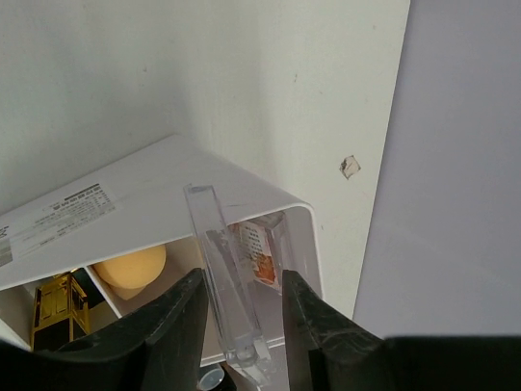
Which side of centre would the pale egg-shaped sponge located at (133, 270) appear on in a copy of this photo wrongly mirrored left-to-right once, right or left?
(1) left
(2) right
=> 2
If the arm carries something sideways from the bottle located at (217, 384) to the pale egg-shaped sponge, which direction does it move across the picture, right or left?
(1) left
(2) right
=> 1
